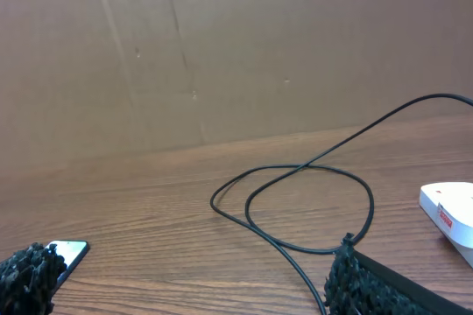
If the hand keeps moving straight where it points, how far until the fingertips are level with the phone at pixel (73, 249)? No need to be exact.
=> 0.24 m
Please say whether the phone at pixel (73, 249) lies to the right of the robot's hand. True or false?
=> false
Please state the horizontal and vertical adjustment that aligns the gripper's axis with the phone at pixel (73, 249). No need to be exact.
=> left by 0.18 m, then down by 0.22 m
